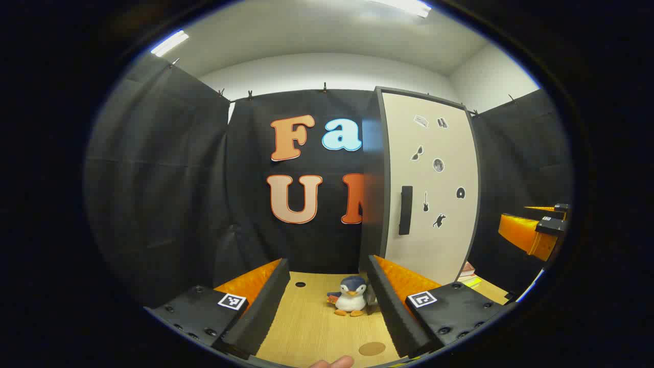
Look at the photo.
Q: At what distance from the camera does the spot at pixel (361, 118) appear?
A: Roughly 1.023 metres.
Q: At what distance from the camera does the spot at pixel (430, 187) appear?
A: Roughly 0.419 metres.
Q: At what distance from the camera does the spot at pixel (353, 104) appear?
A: Roughly 1.030 metres.
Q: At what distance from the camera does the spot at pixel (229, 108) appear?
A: Roughly 0.998 metres.
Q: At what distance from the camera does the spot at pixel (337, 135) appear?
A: Roughly 1.011 metres.
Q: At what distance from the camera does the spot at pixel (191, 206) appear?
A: Roughly 0.639 metres.
